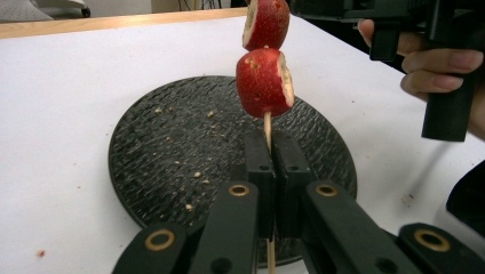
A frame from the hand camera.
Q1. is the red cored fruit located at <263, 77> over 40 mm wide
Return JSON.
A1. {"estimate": false}

